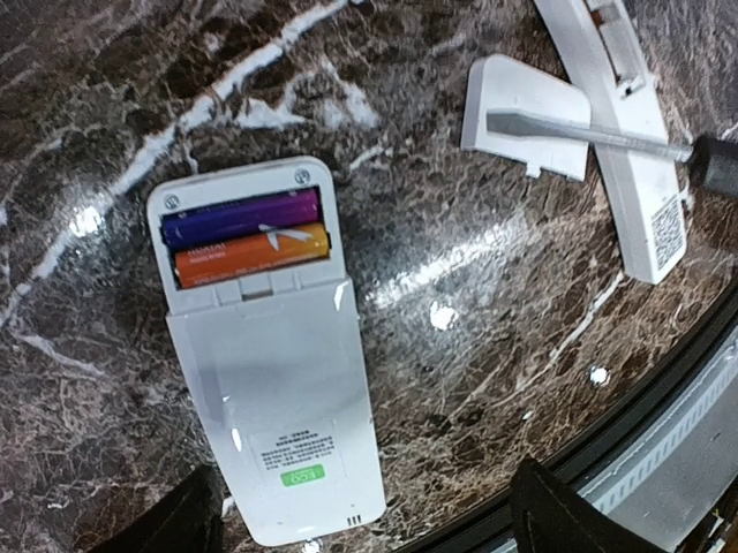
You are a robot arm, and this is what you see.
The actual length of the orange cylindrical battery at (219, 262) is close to 43 mm.
